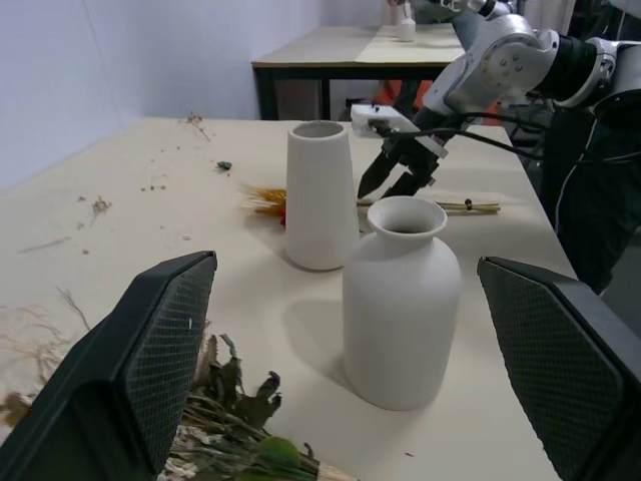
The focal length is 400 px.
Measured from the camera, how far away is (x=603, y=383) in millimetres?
60

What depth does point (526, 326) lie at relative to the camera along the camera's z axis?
8.0 cm

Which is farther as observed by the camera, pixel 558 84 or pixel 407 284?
pixel 558 84

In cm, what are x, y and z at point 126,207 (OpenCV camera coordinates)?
(-26.5, -4.6, 53.7)

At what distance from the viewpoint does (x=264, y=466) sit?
20.9cm

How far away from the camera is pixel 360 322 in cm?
24.3

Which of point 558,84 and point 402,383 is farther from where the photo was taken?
point 558,84

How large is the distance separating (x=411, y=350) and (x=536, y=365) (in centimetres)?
16.8

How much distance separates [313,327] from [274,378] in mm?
91

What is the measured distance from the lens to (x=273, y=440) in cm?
21.4

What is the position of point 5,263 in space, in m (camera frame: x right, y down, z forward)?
(-0.355, 0.024, 0.439)

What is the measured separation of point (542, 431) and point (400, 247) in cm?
15.3

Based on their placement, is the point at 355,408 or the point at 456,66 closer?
the point at 355,408

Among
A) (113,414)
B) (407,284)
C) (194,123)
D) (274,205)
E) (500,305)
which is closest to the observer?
(113,414)

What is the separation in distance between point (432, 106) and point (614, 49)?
161 millimetres

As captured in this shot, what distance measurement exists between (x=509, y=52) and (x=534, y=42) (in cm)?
2.1

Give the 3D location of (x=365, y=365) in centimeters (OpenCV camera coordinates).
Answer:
(2.9, 8.0, 25.6)

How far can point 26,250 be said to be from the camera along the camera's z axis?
0.460m

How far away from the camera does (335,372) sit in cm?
30.1

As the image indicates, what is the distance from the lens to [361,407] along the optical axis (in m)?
0.275

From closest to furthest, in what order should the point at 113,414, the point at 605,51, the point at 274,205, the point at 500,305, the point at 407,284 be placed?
the point at 113,414 → the point at 500,305 → the point at 407,284 → the point at 605,51 → the point at 274,205

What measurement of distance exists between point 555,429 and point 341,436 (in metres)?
0.213

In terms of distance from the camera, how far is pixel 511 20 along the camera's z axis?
0.344 m
